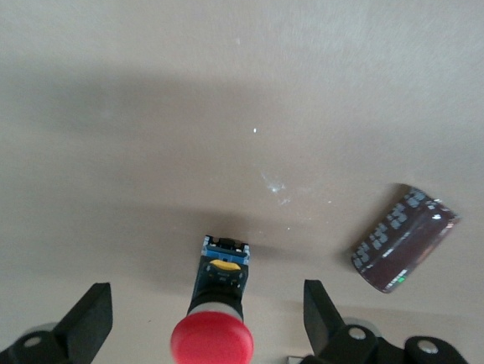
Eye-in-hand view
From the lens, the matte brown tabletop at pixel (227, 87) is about 18.6 cm away.
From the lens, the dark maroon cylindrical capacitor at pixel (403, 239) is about 18.4 cm away.
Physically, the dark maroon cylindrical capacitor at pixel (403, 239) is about 6.1 cm in length.
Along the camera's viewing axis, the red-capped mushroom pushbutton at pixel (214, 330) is 14.6 cm out.
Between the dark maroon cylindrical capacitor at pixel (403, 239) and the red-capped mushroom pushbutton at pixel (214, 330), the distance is 11.7 cm.
